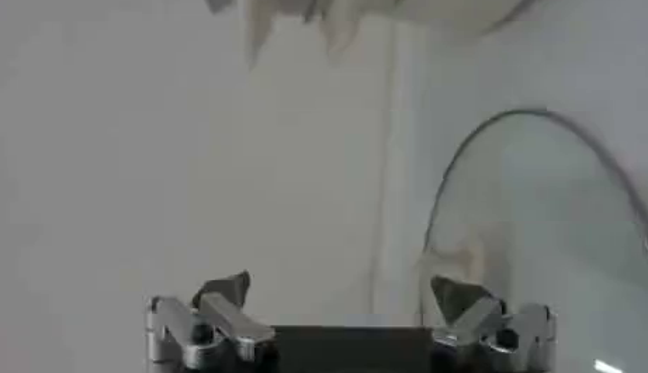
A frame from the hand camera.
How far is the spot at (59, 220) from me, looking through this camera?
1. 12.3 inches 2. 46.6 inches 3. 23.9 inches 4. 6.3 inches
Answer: 3
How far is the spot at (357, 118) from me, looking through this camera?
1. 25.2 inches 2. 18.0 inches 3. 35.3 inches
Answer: 1
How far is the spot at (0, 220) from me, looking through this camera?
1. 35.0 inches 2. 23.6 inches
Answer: 2
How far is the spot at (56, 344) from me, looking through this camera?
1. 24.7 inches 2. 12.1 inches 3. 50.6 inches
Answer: 1
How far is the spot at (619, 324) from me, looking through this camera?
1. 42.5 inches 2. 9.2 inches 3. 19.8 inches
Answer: 2
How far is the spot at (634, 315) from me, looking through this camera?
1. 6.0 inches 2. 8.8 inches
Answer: 2
